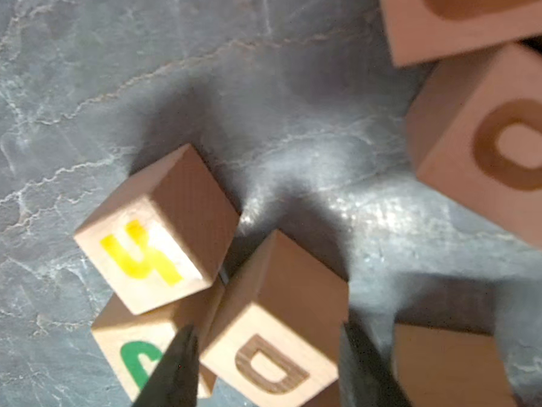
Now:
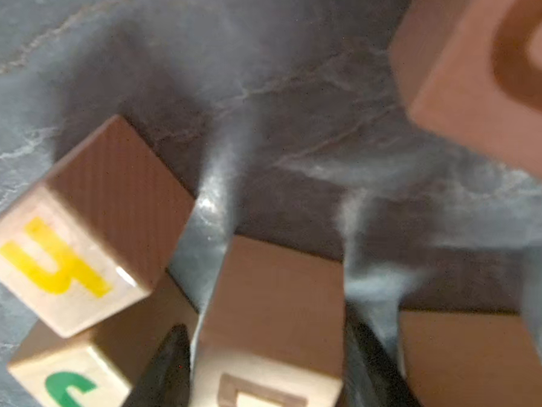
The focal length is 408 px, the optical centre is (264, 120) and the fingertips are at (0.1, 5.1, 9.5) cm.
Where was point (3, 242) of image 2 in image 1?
[104, 235]
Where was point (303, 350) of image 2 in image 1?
[310, 327]
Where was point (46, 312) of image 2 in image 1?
[125, 293]
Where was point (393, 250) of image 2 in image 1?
[394, 272]
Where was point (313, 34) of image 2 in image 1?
[347, 101]
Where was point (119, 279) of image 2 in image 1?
[190, 272]
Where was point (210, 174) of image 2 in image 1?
[253, 196]
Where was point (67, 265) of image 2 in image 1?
[151, 258]
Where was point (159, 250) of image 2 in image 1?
[217, 253]
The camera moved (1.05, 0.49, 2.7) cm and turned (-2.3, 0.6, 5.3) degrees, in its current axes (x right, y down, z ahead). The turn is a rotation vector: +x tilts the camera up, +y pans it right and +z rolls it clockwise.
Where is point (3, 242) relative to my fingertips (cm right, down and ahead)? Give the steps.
In image 1: (104, 235)
Lens distortion: small
Without the rotation = (104, 235) rotated by (2.3, -0.6, -5.3) degrees = (111, 232)
Shift in x = 111 - 3 = 108 px
Pixels from centre = 111 - 264 = -153 px
Depth = (focal length × move right - pixels from centre × move ahead) / shift = (408 × 1.05 - (-153) × 2.7) / 108 = (428.4 - (-413.1)) / 108 = 841.5 / 108 = 7.8 cm
Right of the camera = (x - centre x) × depth / focal length = (3 - 264) × 7.8 / 408 = -5.0 cm
Down from the camera = (y - centre y) × depth / focal length = (242 - 120) × 7.8 / 408 = 2.3 cm
Offset = (right, down, depth) - fingertips = (-5.0, 2.3, 7.8) - (0.1, 5.1, 9.5) = (-5.1, -2.8, -1.7) cm
If I closed now, would that point be between the fingertips? no
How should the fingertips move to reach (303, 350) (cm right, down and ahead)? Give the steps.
In image 1: (310, 327)
Lens distortion: small, but non-square pixels can throw off triangulation
Estimated depth ≈ 8.3 cm
Right of the camera ≈ 0.8 cm
Down from the camera ≈ 4.4 cm
Offset = (right, down, depth) - fingertips = (0.8, 4.4, 8.3) - (0.1, 5.1, 9.5) = (0.7, -0.7, -1.2) cm
If I closed now, would that point be between the fingertips? maybe
